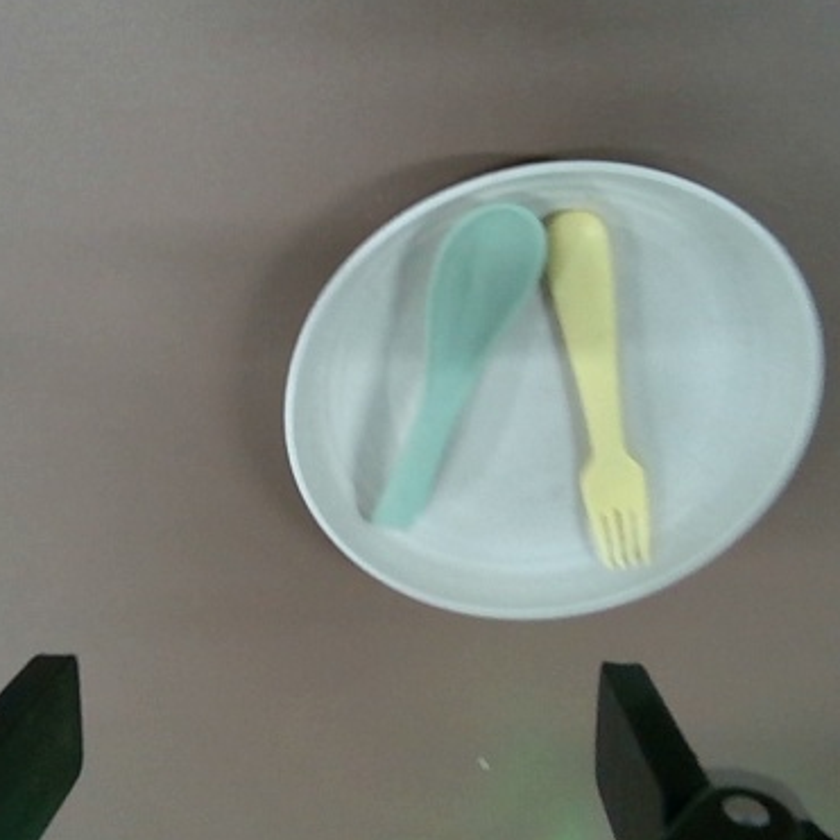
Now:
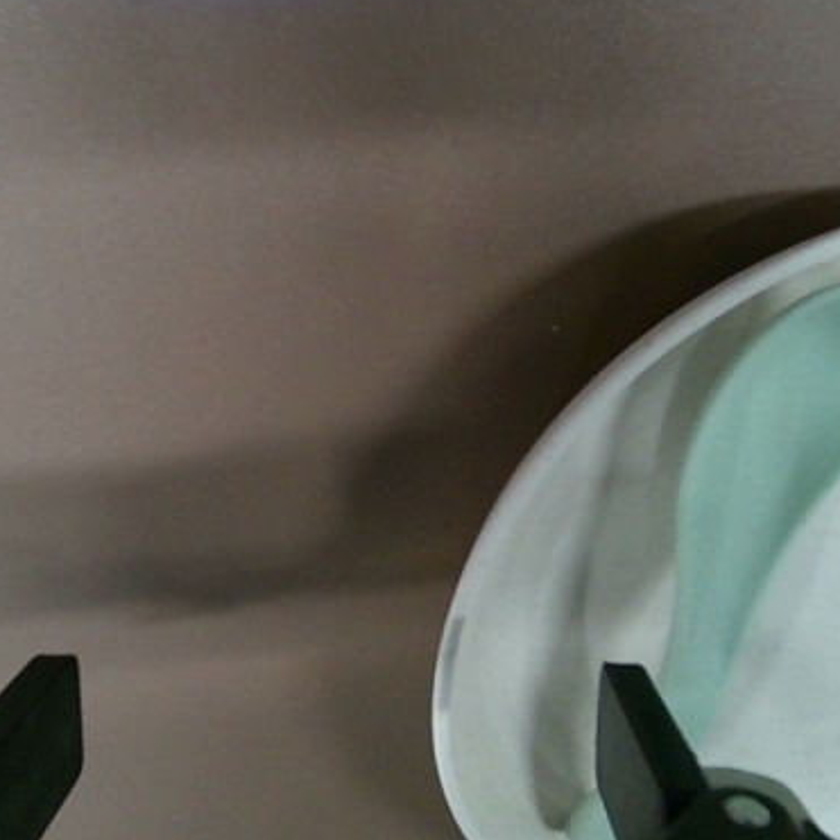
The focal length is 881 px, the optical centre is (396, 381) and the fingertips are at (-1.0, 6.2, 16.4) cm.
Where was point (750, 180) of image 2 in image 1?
[465, 137]
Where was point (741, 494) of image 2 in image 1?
[455, 321]
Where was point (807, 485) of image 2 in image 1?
[491, 321]
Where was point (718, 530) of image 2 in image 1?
[444, 342]
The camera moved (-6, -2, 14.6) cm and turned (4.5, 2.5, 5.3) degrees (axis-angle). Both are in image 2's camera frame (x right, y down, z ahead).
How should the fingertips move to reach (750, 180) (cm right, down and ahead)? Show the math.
Same point in image 1: (465, 137)
Lens distortion: small
Corrected for the turn = (465, 137) rotated by (-4.5, -2.5, -5.3) degrees = (406, 207)
Disparity in x = 406 - 750 = -344 px
Pixels from centre = 406 - 396 = 10 px
Depth = (focal length * move right - pixels from centre * move ahead) / disparity = (881 * (-6) - 10 * 14.6) / (-344) = (-5286 - 146) / (-344) = -5432 / (-344) = 15.8 cm
Right of the camera = (x - centre x) * depth / focal length = (750 - 396) * 15.8 / 881 = 6.3 cm
Down from the camera = (y - centre y) * depth / focal length = (180 - 381) * 15.8 / 881 = -3.6 cm
Offset = (right, down, depth) - fingertips = (6.3, -3.6, 15.8) - (-1.0, 6.2, 16.4) = (7.3, -9.8, -0.6) cm
Would the fingertips close on that exact spot? no
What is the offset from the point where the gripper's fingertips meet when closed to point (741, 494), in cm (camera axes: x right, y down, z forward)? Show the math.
Same point in image 1: (455, 321)
Lens distortion: small
Corrected for the turn = (455, 321) rotated by (-4.5, -2.5, -5.3) degrees = (414, 387)
Disparity in x = 414 - 741 = -327 px
Pixels from centre = 414 - 396 = 18 px
Depth = (focal length * move right - pixels from centre * move ahead) / disparity = (881 * (-6) - 18 * 14.6) / (-327) = (-5286 - 262.8) / (-327) = -5548.8 / (-327) = 17.0 cm
Right of the camera = (x - centre x) * depth / focal length = (741 - 396) * 17.0 / 881 = 6.7 cm
Down from the camera = (y - centre y) * depth / focal length = (494 - 381) * 17.0 / 881 = 2.2 cm
Offset = (right, down, depth) - fingertips = (6.7, 2.2, 17.0) - (-1.0, 6.2, 16.4) = (7.7, -4.0, 0.6) cm
Would the fingertips close on that exact spot? no
